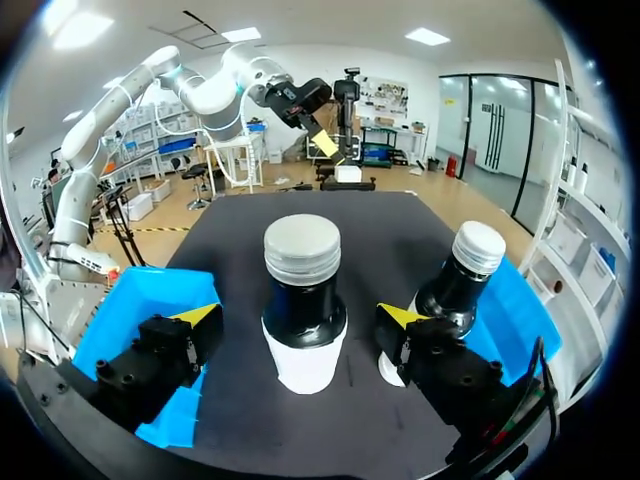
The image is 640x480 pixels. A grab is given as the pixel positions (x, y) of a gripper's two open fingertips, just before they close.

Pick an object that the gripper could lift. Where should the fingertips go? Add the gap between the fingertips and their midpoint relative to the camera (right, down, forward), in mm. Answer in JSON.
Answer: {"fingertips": [[249, 286], [356, 285]], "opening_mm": 61, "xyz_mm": [-3, 29, 114]}

